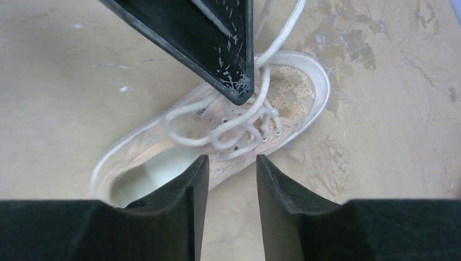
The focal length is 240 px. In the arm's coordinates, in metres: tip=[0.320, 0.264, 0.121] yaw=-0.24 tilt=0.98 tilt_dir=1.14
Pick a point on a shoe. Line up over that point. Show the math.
Shoe: at (245, 130)
Going straight down, the gripper lands at: (219, 156)
Error right in the picture ≈ 0.021 m
Error up in the picture ≈ 0.020 m
Picture right, in the arm's axes = (cos(yaw), sin(yaw)) = (cos(-0.24), sin(-0.24)) = (0.971, -0.238)
Picture up, in the arm's axes = (-sin(yaw), cos(yaw)) = (0.238, 0.971)
Move = error right · picture right + error up · picture up = 0.021 · (0.971, -0.238) + 0.020 · (0.238, 0.971) = (0.025, 0.014) m
New position = tip + move = (0.320, 0.264) + (0.025, 0.014) = (0.345, 0.278) m
Distance to move = √(0.025² + 0.014²) = 0.029 m
Lined up already (within 0.02 m)? 0.029 ≥ 0.02, so no
